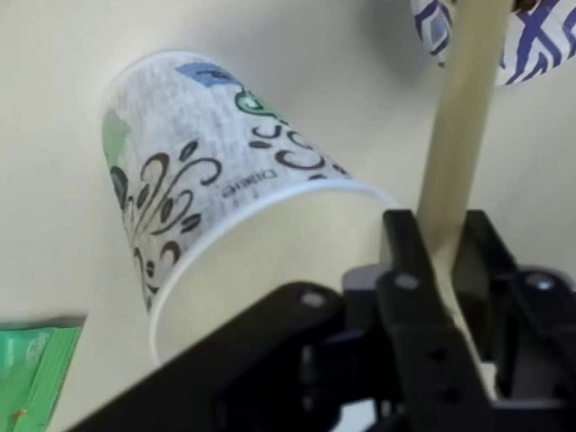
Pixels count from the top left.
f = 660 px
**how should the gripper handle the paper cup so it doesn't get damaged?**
Grip gently, avoid crushing it.

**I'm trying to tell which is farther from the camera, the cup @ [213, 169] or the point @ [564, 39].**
point @ [564, 39]

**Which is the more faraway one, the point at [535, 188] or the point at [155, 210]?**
point at [535, 188]

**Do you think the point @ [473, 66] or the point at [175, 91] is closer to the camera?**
point @ [473, 66]

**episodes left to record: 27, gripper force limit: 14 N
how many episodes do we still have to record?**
There are 27 episodes left to record.

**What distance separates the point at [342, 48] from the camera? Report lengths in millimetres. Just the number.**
300

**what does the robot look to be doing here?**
It seems to be moving a pale stick it has gripped, possibly for a drink-making task.

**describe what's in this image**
A black gripper holds a pale wooden-looking stick above a light surface, with a patterned paper cup on its side, part of a blue and white patterned item at the top right and a green packet at the lower left.

